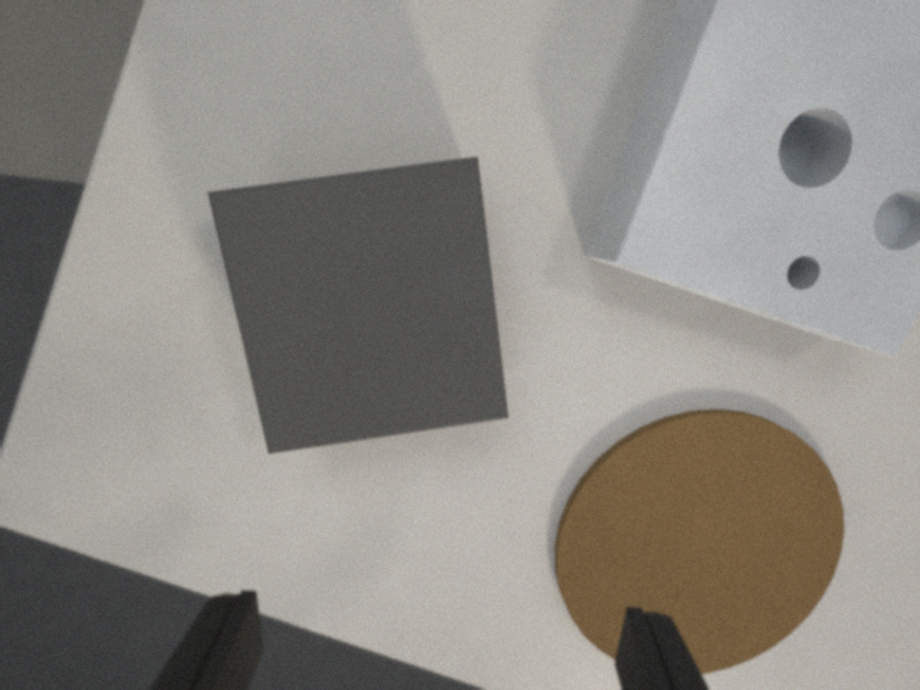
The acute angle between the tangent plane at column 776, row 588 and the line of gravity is 90 deg.
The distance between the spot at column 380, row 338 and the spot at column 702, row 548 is 12.9 centimeters.
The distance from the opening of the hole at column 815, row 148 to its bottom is 1.4 centimeters.
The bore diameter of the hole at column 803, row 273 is 0.8 centimeters.
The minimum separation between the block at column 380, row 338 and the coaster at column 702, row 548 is 4.3 centimeters.
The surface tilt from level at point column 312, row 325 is 0 deg.
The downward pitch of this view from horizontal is 77 deg.
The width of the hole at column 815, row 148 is 1.8 centimeters.
